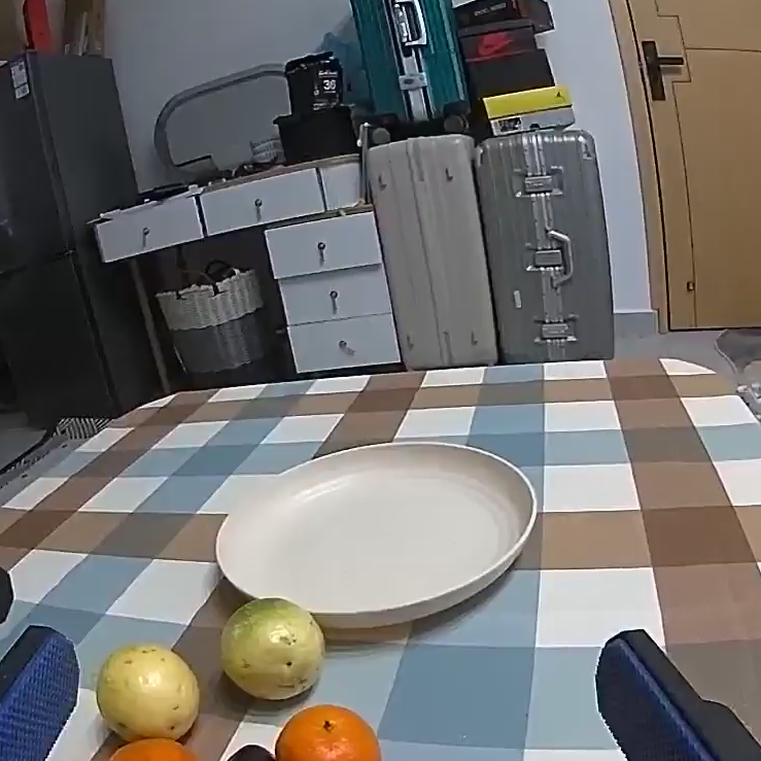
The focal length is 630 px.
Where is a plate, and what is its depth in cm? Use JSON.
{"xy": [378, 535], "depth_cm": 40.6}
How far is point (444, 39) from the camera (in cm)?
153.4
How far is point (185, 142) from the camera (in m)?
2.277
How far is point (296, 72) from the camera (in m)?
1.676
